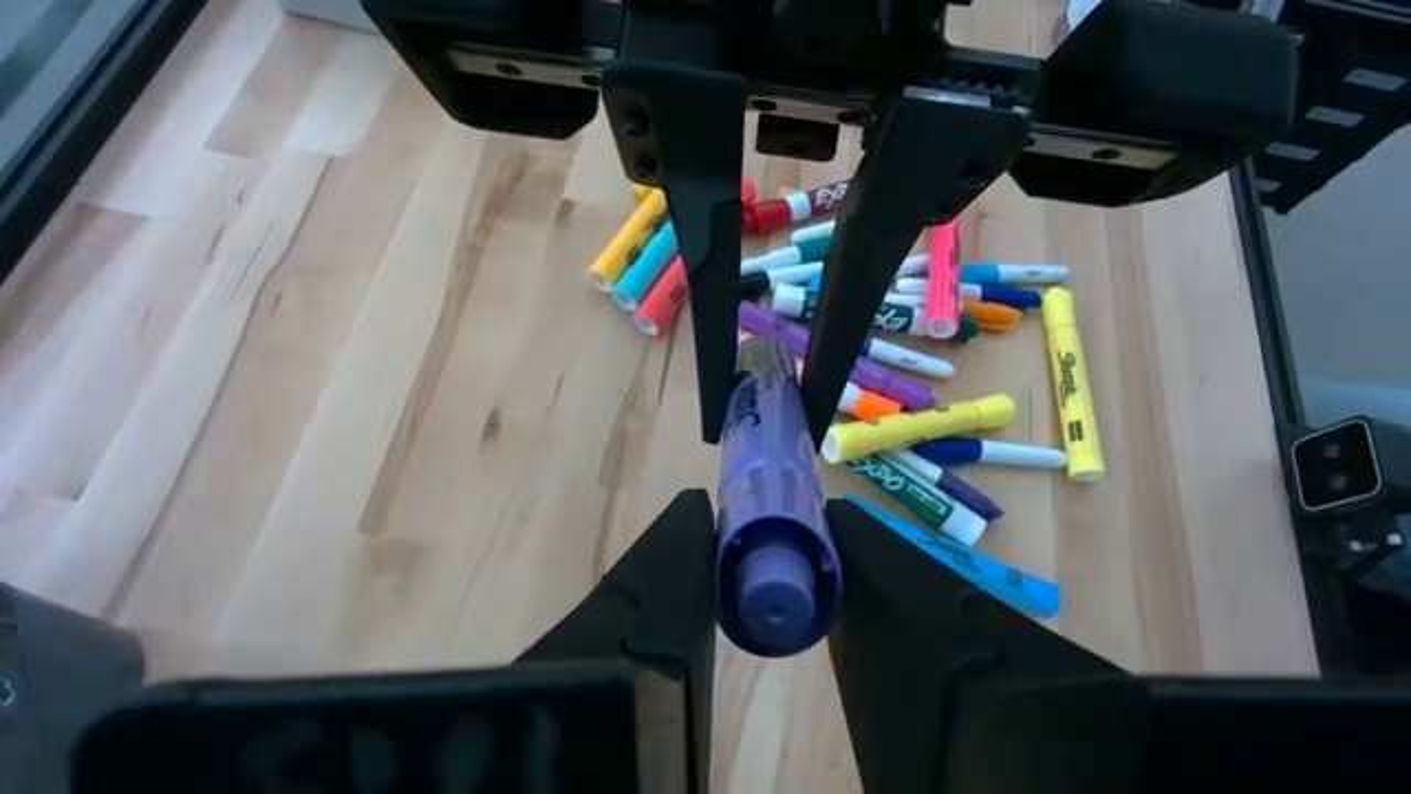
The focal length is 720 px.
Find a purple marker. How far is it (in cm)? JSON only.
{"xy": [777, 554], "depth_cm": 8.9}
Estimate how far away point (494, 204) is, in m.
0.43
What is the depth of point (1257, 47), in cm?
13.5
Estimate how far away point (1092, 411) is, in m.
0.40
